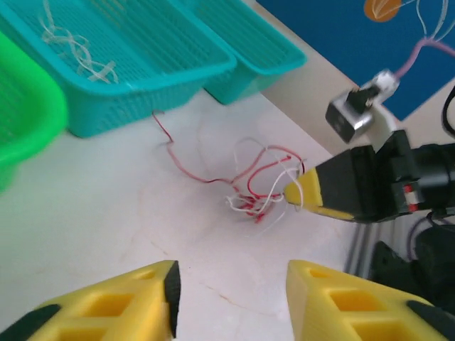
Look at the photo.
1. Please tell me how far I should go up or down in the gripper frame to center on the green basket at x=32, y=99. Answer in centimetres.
2.8 cm up
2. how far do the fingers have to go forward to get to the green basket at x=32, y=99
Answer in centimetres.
15.0 cm
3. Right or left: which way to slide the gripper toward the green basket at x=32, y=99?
Left
